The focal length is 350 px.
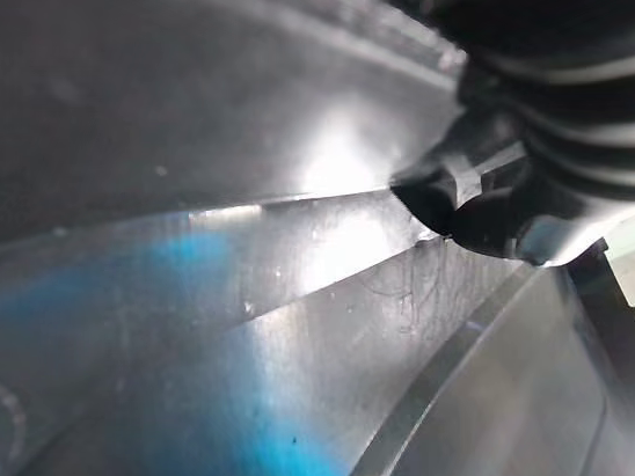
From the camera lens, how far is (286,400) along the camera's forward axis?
6.8 centimetres

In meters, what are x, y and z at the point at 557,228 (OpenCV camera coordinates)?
(0.050, -0.002, 0.070)

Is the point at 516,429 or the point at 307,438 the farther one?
the point at 516,429

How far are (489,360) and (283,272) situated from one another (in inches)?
3.43

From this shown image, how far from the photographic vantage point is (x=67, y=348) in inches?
1.95

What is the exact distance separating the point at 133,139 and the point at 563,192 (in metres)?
0.071

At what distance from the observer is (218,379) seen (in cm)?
6.2

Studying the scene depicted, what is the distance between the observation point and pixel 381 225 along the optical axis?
9.4 centimetres

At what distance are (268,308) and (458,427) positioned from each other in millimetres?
67

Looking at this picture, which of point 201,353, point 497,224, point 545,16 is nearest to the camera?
point 545,16

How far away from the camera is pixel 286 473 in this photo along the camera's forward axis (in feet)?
0.208

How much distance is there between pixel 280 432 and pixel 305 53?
63 mm

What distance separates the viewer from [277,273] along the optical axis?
7.0 cm

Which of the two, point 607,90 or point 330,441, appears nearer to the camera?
point 607,90

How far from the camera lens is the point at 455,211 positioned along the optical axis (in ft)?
0.346

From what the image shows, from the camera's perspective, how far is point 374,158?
0.249 ft

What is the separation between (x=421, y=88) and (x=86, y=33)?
0.145ft

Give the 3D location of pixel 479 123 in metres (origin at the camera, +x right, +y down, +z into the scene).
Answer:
(0.033, -0.023, 0.071)

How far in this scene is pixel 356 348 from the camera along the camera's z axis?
0.083m

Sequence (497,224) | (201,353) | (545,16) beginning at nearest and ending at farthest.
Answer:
1. (545,16)
2. (201,353)
3. (497,224)

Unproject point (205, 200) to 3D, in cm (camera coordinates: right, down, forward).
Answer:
(-1.9, -0.6, 6.3)

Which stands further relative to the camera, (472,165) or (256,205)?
(472,165)
